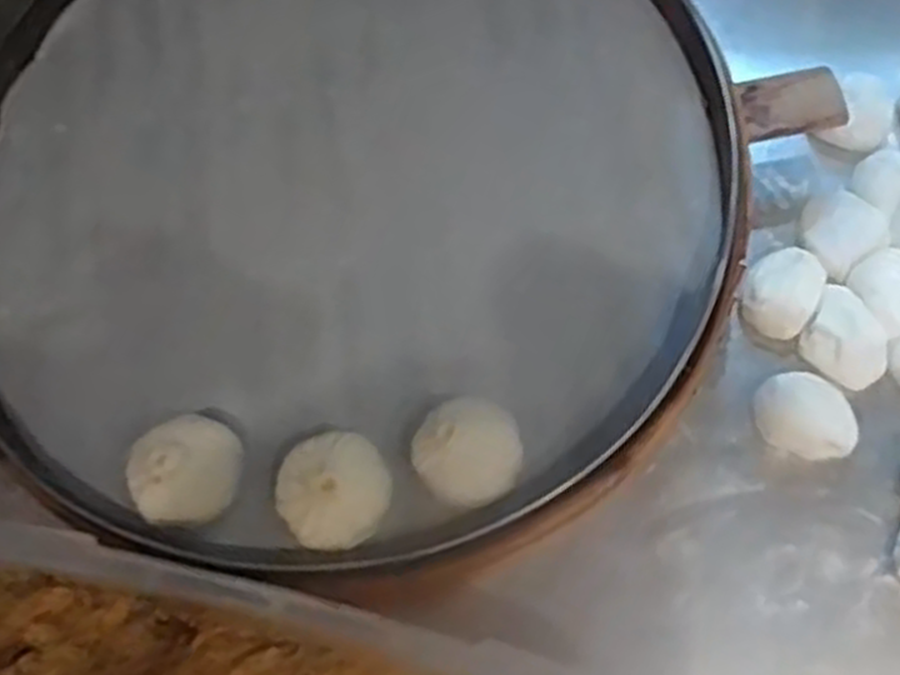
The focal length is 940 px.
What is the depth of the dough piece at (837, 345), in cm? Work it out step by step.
Edge pixels: (810, 319), (886, 371)
Real size ≈ 5.9 cm
Size in pixels = √((886 − 810)² + (371 − 319)²) = 92 px
Distance = focal length × real size ÷ size in pixels = 940 × 5.9 ÷ 92 = 60.3 cm
